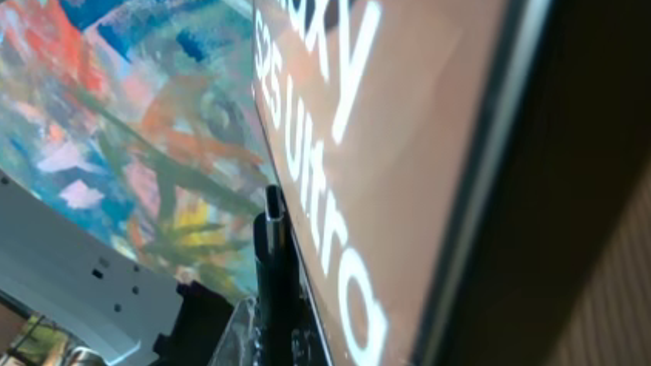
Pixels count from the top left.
The z-distance from the camera to the point at x=198, y=246 is 52.2 inches.
Of the point at x=30, y=57 and the point at x=170, y=346, the one with the larger depth is the point at x=30, y=57.
The real-world distance between the point at x=133, y=144 and the point at x=2, y=241 is approximately 33.1 inches.
Between the point at x=133, y=144 and the point at x=2, y=241, the one more in the foreground is the point at x=2, y=241.
As for the point at x=5, y=249 and the point at x=16, y=82, the farther away is the point at x=16, y=82.
In the real scene, the point at x=16, y=82 and the point at x=30, y=57 are separated by 3.8 inches, point to point.
